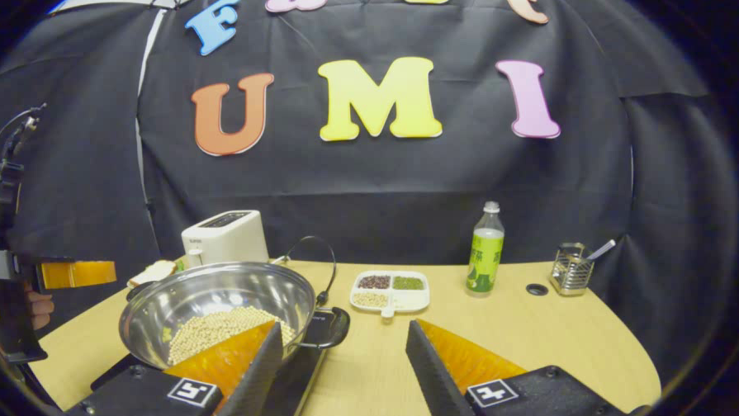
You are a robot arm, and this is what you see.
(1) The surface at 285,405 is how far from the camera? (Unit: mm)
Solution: 204 millimetres or so.
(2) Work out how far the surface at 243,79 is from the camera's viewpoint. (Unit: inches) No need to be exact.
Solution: Its depth is about 28 inches.
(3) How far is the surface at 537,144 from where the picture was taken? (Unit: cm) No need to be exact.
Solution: About 70 centimetres.
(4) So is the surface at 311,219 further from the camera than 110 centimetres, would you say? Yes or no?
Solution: no
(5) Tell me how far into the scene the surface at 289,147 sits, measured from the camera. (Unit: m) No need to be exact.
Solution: About 0.78 metres from the camera.
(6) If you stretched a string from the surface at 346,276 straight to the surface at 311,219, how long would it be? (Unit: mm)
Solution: About 270 millimetres, straight-line.
